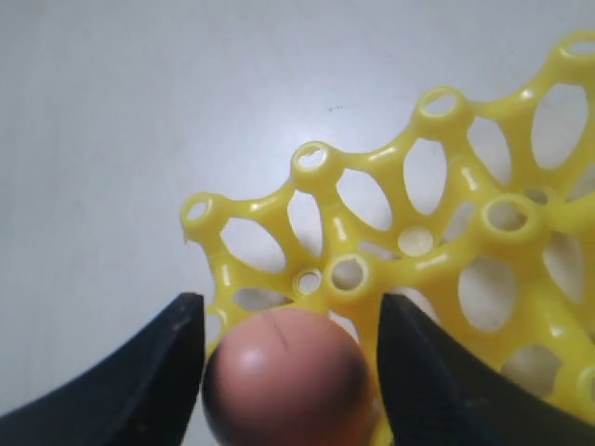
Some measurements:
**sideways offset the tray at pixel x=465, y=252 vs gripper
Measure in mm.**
Approximately 53 millimeters to the right.

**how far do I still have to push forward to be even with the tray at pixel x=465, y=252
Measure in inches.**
1.0 inches forward.

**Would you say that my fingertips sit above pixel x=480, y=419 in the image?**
Yes.

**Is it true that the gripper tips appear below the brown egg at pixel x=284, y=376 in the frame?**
No.

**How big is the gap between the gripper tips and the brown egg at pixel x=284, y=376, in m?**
roughly 0.022 meters

